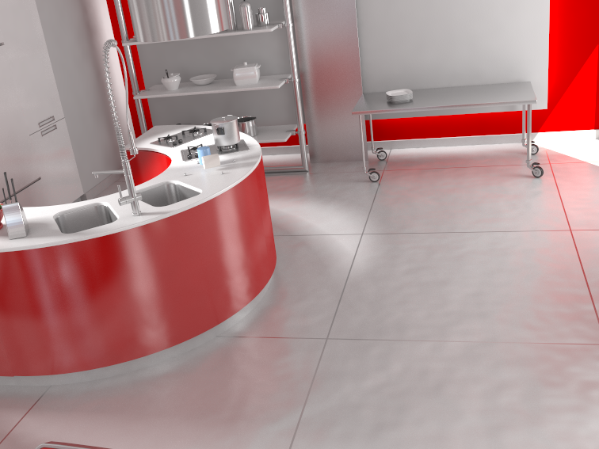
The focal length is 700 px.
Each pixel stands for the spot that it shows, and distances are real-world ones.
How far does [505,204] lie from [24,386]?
3.78 m

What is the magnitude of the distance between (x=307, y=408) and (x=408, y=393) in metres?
0.51

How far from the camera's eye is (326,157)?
7.20 m

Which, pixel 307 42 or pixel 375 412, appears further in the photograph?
pixel 307 42

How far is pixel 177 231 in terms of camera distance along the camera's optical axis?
3856 millimetres

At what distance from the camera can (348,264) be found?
4972mm

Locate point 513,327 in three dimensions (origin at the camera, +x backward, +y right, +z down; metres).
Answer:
(-3.98, 1.21, 0.58)

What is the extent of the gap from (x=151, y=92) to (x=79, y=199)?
128 cm

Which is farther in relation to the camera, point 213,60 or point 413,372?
point 213,60

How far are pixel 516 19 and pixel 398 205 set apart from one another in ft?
6.79

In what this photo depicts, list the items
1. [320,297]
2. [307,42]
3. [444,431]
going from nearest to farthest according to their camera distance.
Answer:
[444,431] → [320,297] → [307,42]

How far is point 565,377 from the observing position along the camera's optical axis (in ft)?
11.5

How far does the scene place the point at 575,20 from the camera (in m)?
6.54

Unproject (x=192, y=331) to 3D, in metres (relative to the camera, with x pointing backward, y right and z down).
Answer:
(-4.07, -0.62, 0.62)

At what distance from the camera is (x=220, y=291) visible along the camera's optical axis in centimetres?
416

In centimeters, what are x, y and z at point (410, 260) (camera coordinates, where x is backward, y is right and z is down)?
(-490, 77, 25)

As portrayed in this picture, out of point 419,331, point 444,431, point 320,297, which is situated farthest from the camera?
point 320,297

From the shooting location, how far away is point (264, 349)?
4.06 metres

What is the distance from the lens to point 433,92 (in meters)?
6.55

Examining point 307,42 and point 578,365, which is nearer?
point 578,365

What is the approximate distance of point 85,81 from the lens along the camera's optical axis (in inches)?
275

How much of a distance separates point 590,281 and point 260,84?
357 centimetres

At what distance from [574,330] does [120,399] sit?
2.51m
